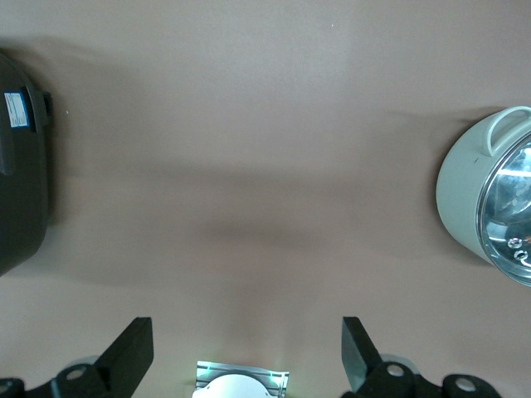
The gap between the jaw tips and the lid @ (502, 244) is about 44.9 cm.
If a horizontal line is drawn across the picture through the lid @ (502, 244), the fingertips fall below it.
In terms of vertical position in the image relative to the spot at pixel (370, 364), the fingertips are further up.
